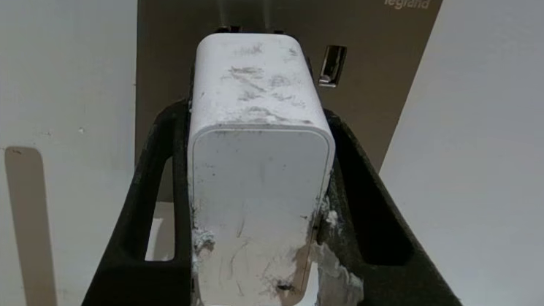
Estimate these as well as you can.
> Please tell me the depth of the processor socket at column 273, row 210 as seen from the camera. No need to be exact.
I don't see any processor socket in this image.
> What is the direct line distance between the wall socket at column 381, row 60 and the point at column 216, row 38? No need to be exact.
6 centimeters
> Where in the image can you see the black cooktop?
I can't tell, because I don't see any black cooktop.
> Let me know the depth of the adapter. No need to be exact.
10 centimeters
